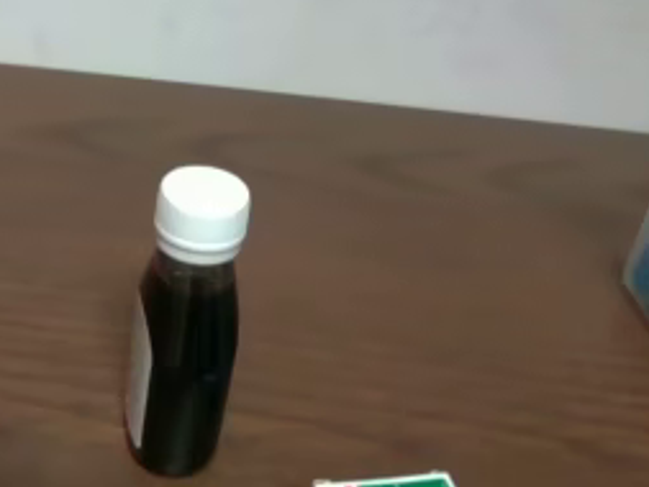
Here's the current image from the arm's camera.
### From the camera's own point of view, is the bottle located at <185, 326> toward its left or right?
left

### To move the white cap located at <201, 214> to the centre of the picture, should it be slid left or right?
right

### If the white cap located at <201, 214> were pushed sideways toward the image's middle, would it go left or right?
right

